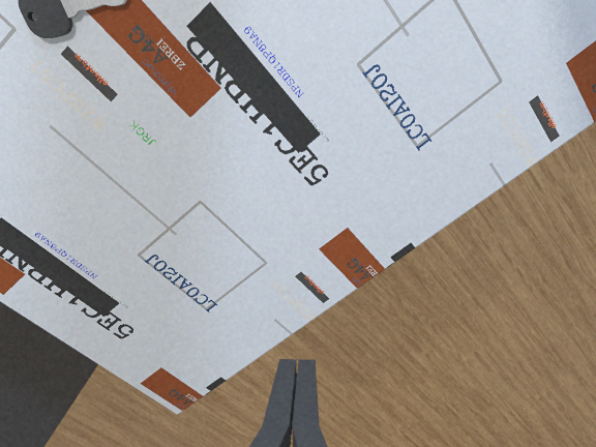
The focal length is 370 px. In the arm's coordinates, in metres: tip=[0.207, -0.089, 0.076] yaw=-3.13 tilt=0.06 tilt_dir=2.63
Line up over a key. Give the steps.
Key: pixel (61, 9)
Going straight down, the gripper lands at: (301, 238)
Offset right in the picture ≈ -0.108 m
Offset up in the picture ≈ 0.121 m
Picture right, in the arm's axes = (cos(yaw), sin(yaw)) = (cos(-3.13), sin(-3.13)) = (-1.000, -0.012)
Picture up, in the arm's axes = (-sin(yaw), cos(yaw)) = (0.012, -1.000)
Move = offset right · picture right + offset up · picture up = -0.108 · (-1.000, -0.012) + 0.121 · (0.012, -1.000) = (0.109, -0.120) m
New position = tip + move = (0.207, -0.089) + (0.109, -0.120) = (0.316, -0.209) m
Distance to move = √(0.109² + (-0.120)²) = 0.162 m
Already lined up (within 0.02 m)? 0.162 ≥ 0.02, so no
